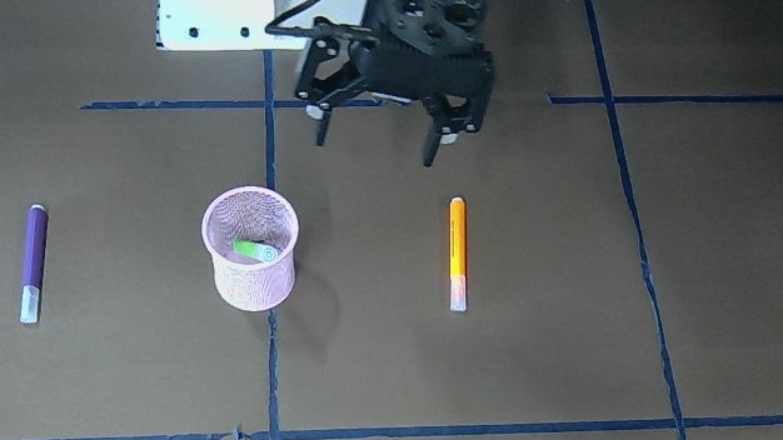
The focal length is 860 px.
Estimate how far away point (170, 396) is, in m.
0.847
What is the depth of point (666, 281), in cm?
92.2
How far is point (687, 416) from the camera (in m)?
0.859
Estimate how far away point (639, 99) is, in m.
1.020
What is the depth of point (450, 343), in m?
0.884
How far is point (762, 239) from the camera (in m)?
0.952
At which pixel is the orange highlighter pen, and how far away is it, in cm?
(457, 211), 93.5 cm
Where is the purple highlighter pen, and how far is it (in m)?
(35, 255), 0.892 m
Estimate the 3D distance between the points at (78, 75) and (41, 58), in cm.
4.8
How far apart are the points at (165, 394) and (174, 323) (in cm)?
7.7
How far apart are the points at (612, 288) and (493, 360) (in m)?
0.160
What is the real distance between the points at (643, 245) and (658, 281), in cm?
4.6
